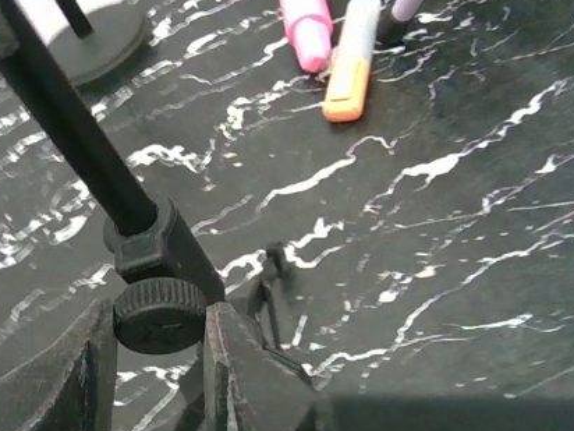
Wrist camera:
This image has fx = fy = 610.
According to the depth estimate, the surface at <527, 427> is 4 cm from the camera.
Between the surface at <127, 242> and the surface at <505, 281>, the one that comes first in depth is the surface at <127, 242>.
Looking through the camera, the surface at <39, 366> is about 9 cm away.
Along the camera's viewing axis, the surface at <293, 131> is 39 cm out.
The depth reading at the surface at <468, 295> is 29 cm.
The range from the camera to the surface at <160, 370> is 30 cm.
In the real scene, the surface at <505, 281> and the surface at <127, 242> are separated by 20 cm, point to point.
